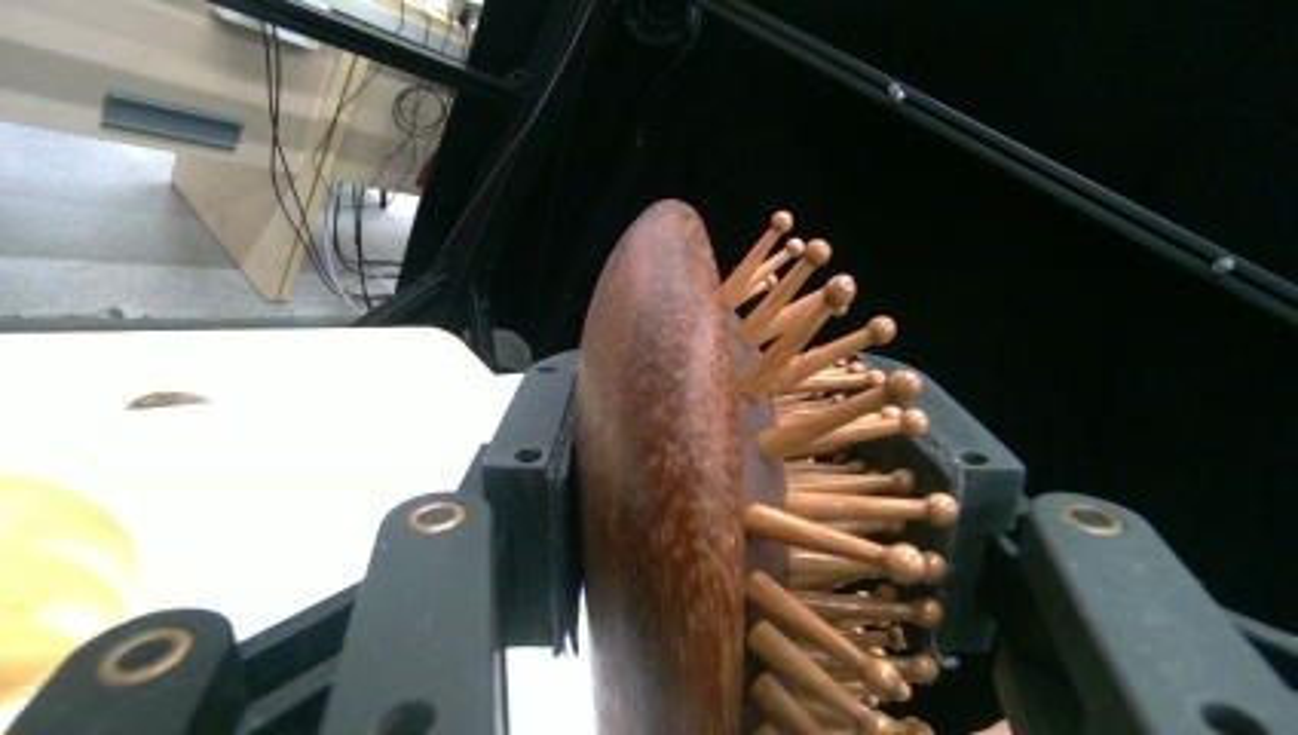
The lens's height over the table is 25.1 centimeters.
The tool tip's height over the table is 20.8 centimeters.
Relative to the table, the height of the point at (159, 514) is 0.0 centimeters.
